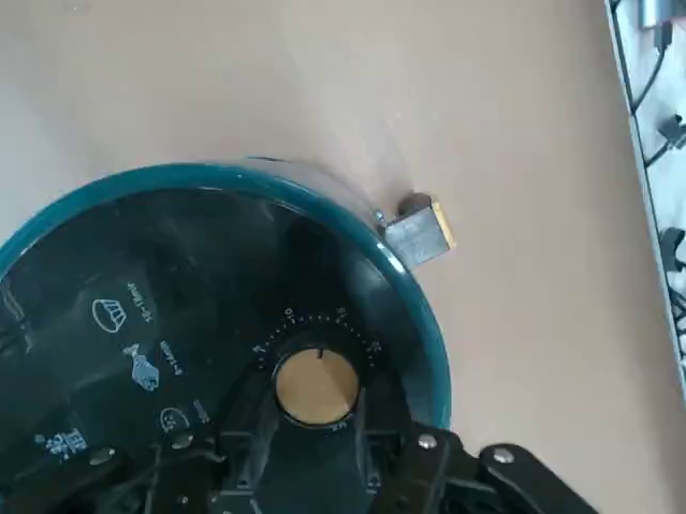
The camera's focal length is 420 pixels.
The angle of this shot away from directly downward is 11°.
